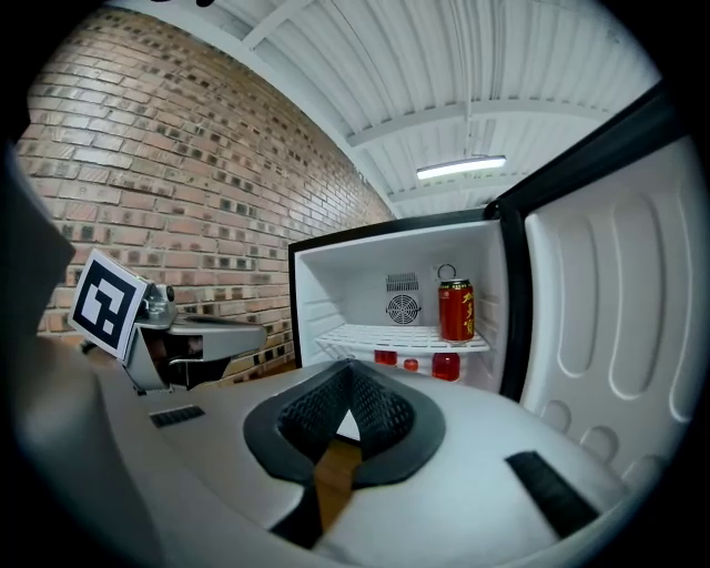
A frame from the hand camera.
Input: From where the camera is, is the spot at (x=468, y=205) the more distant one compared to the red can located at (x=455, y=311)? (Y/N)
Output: Y
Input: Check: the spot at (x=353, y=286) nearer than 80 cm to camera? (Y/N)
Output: Y
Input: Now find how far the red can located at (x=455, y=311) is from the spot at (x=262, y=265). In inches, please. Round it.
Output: Straight line: 29 in.
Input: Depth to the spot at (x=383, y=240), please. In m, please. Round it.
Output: Its depth is about 0.27 m.
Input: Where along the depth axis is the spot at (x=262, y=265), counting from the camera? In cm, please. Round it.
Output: Maybe 70 cm.
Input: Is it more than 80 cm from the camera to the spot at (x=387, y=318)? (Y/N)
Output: N
